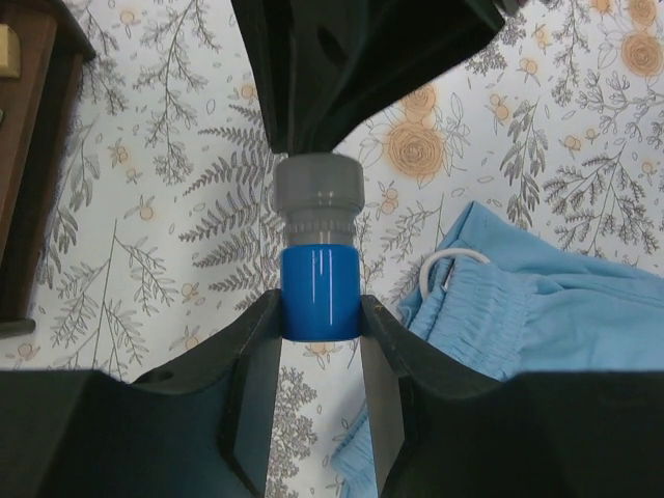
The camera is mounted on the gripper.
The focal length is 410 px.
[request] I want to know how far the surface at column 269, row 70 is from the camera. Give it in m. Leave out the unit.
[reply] 0.120
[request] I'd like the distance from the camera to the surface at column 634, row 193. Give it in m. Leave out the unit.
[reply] 0.317
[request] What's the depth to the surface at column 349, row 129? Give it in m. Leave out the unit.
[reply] 0.143
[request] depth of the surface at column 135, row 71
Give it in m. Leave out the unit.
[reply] 0.269
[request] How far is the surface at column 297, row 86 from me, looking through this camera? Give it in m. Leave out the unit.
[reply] 0.116
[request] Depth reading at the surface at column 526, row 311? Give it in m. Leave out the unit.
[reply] 0.236
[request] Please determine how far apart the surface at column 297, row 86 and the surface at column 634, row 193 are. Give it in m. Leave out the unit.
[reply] 0.323
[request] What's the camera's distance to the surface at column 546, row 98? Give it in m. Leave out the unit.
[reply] 0.315
